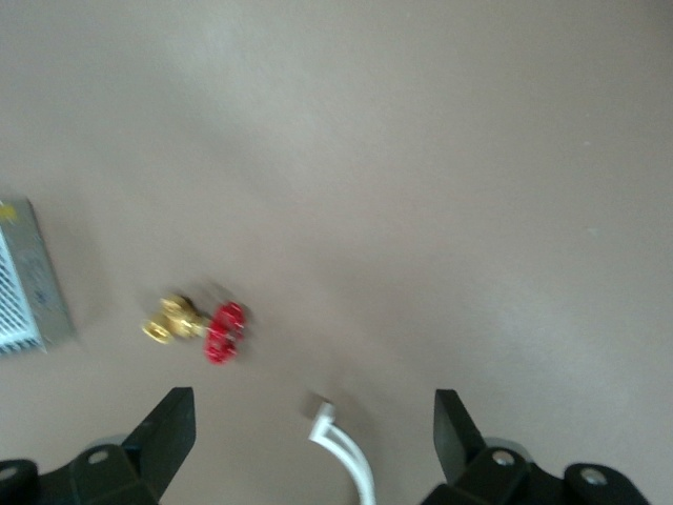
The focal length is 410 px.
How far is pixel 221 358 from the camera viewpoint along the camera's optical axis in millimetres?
330

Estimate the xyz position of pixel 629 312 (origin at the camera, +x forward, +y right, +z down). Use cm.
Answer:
(34.9, 25.0, 4.8)

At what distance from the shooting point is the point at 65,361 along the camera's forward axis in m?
0.374

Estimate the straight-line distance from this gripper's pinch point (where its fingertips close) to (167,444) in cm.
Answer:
5.7

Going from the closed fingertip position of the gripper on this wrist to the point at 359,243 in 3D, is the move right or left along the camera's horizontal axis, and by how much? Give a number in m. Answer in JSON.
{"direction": "right", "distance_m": 0.027}

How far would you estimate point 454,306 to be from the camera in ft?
1.158

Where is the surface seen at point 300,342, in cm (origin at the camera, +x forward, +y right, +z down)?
(36.3, -3.5, 7.6)

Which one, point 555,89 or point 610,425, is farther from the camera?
point 610,425

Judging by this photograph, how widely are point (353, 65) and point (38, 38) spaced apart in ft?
0.851

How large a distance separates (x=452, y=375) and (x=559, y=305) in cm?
11.0

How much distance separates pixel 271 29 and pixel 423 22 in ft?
0.396

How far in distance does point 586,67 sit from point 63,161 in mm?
438

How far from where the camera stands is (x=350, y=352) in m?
0.363

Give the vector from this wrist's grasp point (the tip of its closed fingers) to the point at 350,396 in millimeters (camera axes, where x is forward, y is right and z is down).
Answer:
(204, 20, 64)

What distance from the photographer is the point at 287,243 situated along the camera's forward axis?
35.0 cm

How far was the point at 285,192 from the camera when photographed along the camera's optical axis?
0.343m

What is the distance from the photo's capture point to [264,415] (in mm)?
374

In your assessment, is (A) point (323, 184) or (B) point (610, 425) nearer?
(A) point (323, 184)

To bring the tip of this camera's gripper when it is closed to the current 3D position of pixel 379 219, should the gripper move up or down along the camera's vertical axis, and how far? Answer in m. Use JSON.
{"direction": "up", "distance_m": 0.094}

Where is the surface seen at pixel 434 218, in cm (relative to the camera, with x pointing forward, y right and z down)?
(34.2, 8.0, -3.2)

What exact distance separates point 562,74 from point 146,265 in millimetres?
381

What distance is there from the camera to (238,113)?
0.335 m

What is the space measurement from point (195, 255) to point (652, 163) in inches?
15.31

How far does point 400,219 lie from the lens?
34.3 cm

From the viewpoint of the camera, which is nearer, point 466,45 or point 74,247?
point 466,45
